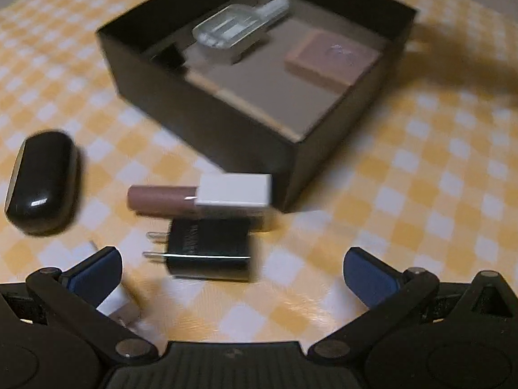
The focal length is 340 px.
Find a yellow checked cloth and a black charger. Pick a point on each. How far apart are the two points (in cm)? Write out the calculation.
Yellow checked cloth: pixel (450, 181), depth ≈ 21.6 cm
Black charger: pixel (202, 248), depth ≈ 17.2 cm
Offset in the image plane ≈ 18.2 cm
Depth offset = 21.6 − 17.2 = 4.4 cm
Total distance = √(offset in the image plane² + depth offset²) = √(18.2² + 4.4²) = 18.7 cm
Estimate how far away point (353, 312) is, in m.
0.167
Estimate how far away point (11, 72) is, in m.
0.305
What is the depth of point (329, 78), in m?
0.261
